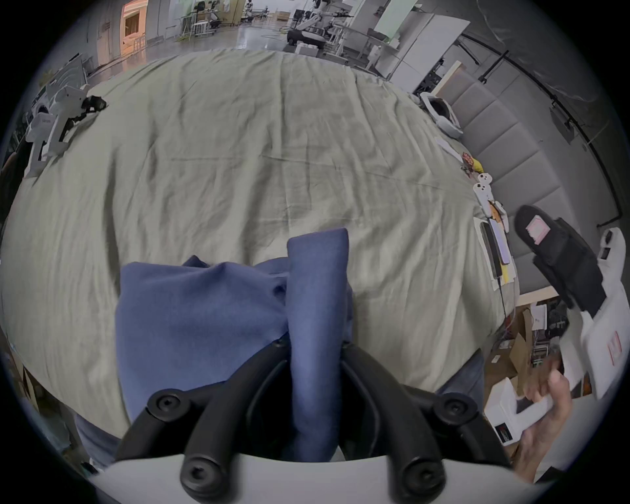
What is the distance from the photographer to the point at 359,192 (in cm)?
25.3

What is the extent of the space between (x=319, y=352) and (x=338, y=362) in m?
0.011

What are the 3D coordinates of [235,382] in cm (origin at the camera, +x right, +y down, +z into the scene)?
(-3.0, 4.9, 5.6)

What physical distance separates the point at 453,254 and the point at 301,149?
0.327 meters

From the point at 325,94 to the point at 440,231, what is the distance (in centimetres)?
40.6

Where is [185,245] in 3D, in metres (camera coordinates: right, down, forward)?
(-0.127, -0.007, 0.156)

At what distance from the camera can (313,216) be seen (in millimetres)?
213

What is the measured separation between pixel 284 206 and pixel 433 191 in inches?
12.88

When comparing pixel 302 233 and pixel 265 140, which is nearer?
pixel 302 233

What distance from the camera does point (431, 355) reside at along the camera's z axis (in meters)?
0.213

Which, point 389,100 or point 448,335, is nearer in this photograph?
point 448,335

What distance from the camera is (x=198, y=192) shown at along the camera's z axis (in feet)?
0.578

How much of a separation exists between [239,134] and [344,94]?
1.155ft

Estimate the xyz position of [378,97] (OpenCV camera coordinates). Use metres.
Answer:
(0.212, -0.520, 0.456)

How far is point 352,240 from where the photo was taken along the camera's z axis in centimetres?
22.1

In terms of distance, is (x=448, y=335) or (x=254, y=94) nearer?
(x=448, y=335)

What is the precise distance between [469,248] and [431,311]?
218 mm

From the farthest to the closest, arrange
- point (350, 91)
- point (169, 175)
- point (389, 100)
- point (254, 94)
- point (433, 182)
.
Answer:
1. point (389, 100)
2. point (350, 91)
3. point (433, 182)
4. point (254, 94)
5. point (169, 175)

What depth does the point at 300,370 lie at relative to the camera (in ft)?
0.250

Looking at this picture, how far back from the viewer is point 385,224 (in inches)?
9.81

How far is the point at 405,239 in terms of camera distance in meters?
0.254

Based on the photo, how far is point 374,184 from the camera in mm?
271

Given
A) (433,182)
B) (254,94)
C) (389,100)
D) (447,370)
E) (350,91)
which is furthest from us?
(389,100)
